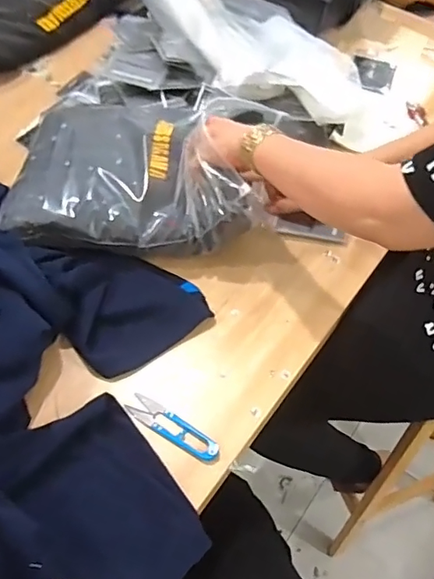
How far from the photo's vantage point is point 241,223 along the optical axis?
2.146 ft

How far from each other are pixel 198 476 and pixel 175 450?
1.51 inches

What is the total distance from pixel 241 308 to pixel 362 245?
207 mm

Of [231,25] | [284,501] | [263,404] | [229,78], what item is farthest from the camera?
[284,501]

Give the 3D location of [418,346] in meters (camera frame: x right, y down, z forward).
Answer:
(0.249, 0.070, 0.592)

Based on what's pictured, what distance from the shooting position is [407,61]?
38.20 inches

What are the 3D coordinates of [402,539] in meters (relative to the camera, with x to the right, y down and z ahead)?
(0.456, 0.617, 1.135)

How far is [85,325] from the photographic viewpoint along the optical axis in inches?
24.10

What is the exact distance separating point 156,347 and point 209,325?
0.232 ft

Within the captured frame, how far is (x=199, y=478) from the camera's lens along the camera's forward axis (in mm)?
518

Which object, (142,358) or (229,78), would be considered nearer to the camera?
(142,358)

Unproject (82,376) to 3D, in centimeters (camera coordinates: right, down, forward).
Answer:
(-15.5, 10.4, 59.9)

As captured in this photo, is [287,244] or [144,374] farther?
[287,244]

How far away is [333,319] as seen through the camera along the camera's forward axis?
0.629 meters

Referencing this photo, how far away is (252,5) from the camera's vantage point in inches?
38.37

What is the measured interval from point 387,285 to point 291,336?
0.492 ft

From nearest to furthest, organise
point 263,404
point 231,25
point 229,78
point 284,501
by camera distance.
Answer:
point 263,404 → point 229,78 → point 231,25 → point 284,501

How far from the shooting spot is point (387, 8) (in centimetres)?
105.6

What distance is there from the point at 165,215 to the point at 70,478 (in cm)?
33.3

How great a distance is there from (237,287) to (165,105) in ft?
1.095

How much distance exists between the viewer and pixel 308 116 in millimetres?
809

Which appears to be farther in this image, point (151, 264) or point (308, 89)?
point (308, 89)

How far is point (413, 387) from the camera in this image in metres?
0.612
